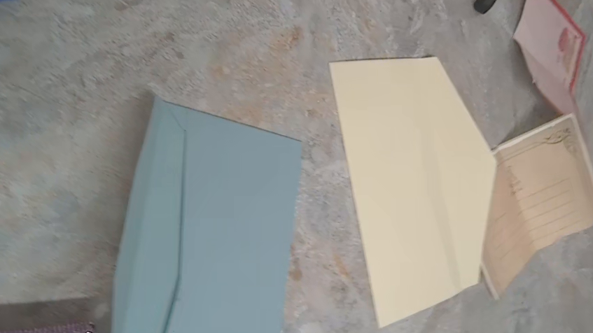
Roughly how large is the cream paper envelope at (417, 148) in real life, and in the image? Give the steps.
Physical size ~ 21.8 cm
Opposite edges: (402, 60), (445, 298)
Apparent size = sqrt((445 - 402)**2 + (298 - 60)**2) = 242 px
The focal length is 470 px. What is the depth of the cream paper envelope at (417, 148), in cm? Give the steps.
Depth = focal length * physical size / apparent size = 470 * 21.8 / 242 = 42.3 cm
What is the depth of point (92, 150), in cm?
29.2
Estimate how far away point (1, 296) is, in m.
0.26
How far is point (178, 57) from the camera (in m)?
0.33
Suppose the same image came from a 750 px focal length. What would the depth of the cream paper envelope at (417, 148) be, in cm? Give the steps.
Depth = focal length * physical size / apparent size = 750 * 21.8 / 242 = 67.6 cm
